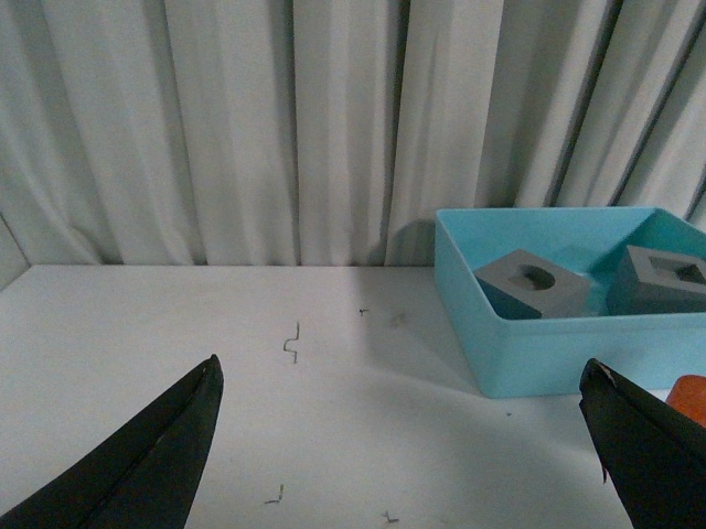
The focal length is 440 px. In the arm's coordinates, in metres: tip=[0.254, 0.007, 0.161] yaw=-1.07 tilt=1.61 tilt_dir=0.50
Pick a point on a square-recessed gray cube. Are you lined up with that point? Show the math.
Square-recessed gray cube: at (525, 287)
Where the gripper would land, going straight down: below the image
Offset right in the image ≈ 0.182 m
Offset up in the image ≈ 0.324 m
Image right, in the arm's axes = (cos(yaw), sin(yaw)) = (cos(-1.07), sin(-1.07)) = (0.480, -0.877)
Image up, in the arm's axes = (-sin(yaw), cos(yaw)) = (0.877, 0.480)
Move = offset right × image right + offset up × image up = 0.182 × (0.480, -0.877) + 0.324 × (0.877, 0.480) = (0.372, -0.004) m
Target = tip + move = (0.254, 0.007) + (0.372, -0.004) = (0.626, 0.003) m
Distance to move = √(0.372² + (-0.004)²) = 0.372 m
Lined up (within 0.02 m)? 0.372 ≥ 0.02, so no
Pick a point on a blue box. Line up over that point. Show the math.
Blue box: at (519, 357)
Where the gripper would land, going straight down: below the image
Offset right in the image ≈ 0.149 m
Offset up in the image ≈ 0.234 m
Image right, in the arm's axes = (cos(yaw), sin(yaw)) = (cos(-1.07), sin(-1.07)) = (0.480, -0.877)
Image up, in the arm's axes = (-sin(yaw), cos(yaw)) = (0.877, 0.480)
Move = offset right × image right + offset up × image up = 0.149 × (0.480, -0.877) + 0.234 × (0.877, 0.480) = (0.277, -0.018) m
Target = tip + move = (0.254, 0.007) + (0.277, -0.018) = (0.531, -0.011) m
Distance to move = √(0.277² + (-0.018)²) = 0.278 m
Lined up already (within 0.02 m)? 0.278 ≥ 0.02, so no
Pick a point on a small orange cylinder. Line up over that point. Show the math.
Small orange cylinder: at (687, 396)
Where the gripper would land, going straight down: below the image
Offset right in the image ≈ 0.257 m
Offset up in the image ≈ 0.172 m
Image right, in the arm's axes = (cos(yaw), sin(yaw)) = (cos(-1.07), sin(-1.07)) = (0.480, -0.877)
Image up, in the arm's axes = (-sin(yaw), cos(yaw)) = (0.877, 0.480)
Move = offset right × image right + offset up × image up = 0.257 × (0.480, -0.877) + 0.172 × (0.877, 0.480) = (0.274, -0.143) m
Target = tip + move = (0.254, 0.007) + (0.274, -0.143) = (0.528, -0.136) m
Distance to move = √(0.274² + (-0.143)²) = 0.309 m
Lined up already (within 0.02 m)? 0.309 ≥ 0.02, so no
